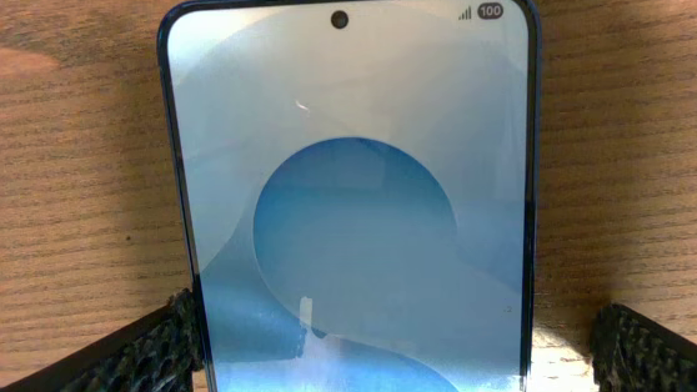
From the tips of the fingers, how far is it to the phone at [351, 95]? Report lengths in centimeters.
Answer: About 5 centimeters.
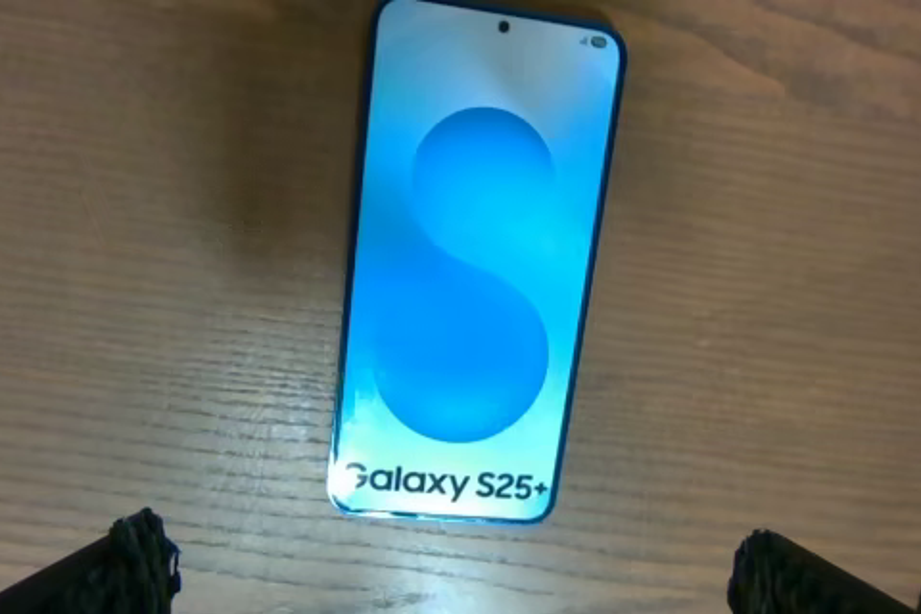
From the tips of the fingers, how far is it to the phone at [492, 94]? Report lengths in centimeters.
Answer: About 14 centimeters.
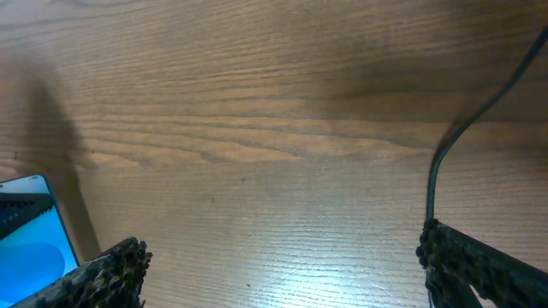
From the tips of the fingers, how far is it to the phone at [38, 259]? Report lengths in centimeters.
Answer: About 30 centimeters.
